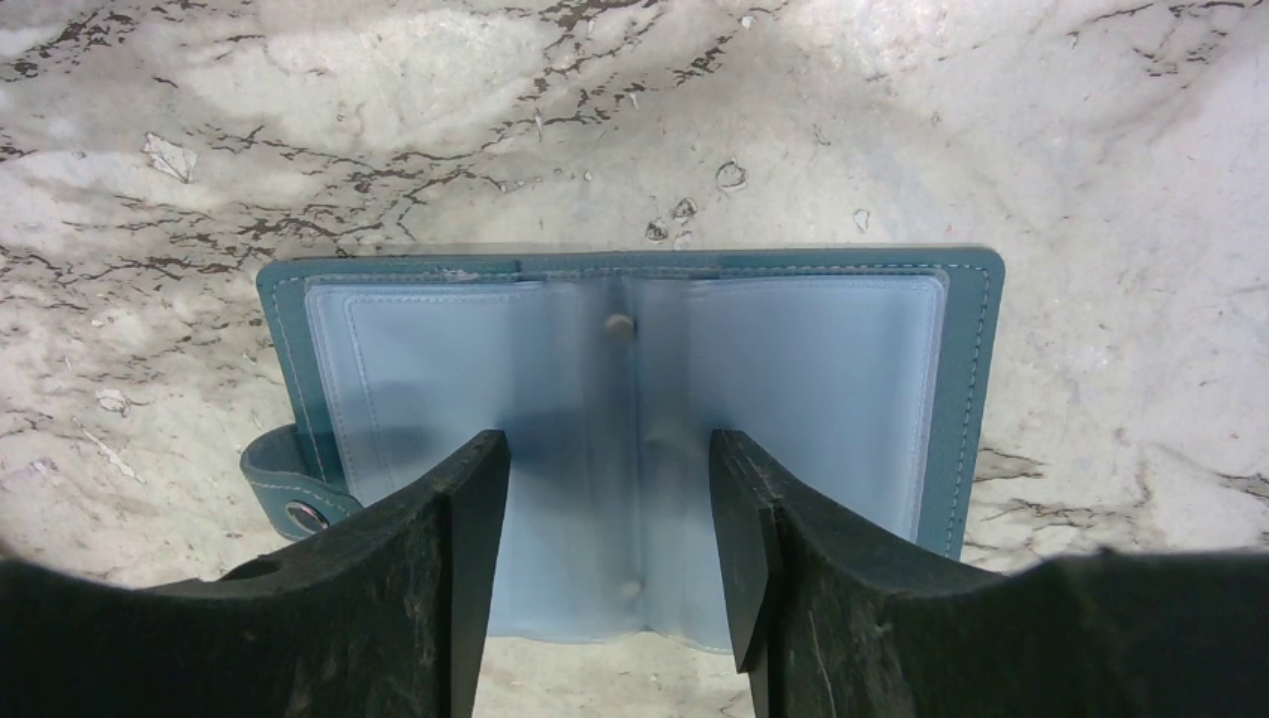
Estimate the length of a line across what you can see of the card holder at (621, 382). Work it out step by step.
True size ≈ 17.1 cm
Edges: (241, 458), (977, 446)
Size in pixels = √((977 - 241)² + (458 - 446)²) = 736 px
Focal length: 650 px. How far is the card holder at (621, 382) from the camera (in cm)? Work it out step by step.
Distance = focal length · true size / size in pixels = 650 · 17.1 / 736 = 15.1 cm
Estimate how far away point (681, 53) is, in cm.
12.4
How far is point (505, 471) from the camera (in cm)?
14.3
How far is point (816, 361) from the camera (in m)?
0.145
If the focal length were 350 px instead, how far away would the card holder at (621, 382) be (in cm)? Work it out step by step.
Distance = focal length · true size / size in pixels = 350 · 17.1 / 736 = 8.1 cm
